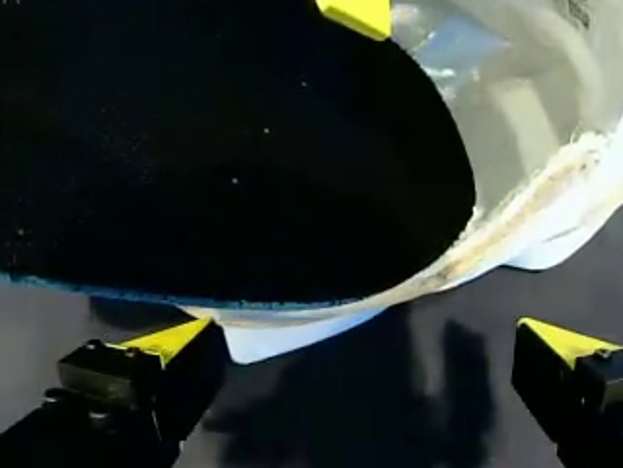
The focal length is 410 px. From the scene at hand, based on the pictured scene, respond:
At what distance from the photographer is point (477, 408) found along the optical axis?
6.73 inches

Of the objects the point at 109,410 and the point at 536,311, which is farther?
the point at 536,311

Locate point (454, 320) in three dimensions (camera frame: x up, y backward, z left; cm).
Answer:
(-4.3, -18.4, -6.6)

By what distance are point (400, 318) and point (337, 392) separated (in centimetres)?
4.5

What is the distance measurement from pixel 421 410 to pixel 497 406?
0.121 feet

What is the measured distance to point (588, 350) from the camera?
0.074 meters

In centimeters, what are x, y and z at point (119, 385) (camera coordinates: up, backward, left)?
(-2.8, -6.5, 3.5)

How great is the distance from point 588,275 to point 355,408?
0.452 ft

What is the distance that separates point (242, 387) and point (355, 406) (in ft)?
0.170

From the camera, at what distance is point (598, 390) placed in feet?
0.192

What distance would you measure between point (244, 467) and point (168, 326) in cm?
7.6

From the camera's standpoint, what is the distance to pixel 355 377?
181mm

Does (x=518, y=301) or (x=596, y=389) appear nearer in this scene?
(x=596, y=389)

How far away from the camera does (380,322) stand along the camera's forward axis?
0.187 meters

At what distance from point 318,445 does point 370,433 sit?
2.4cm

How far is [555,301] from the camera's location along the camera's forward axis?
181 mm

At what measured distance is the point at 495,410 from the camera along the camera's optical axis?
17.0 cm

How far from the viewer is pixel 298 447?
0.172 meters

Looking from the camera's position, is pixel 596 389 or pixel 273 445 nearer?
pixel 596 389

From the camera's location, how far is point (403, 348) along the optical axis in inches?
7.19

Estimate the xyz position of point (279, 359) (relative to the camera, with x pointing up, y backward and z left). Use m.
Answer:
(-0.058, -0.185, 0.016)
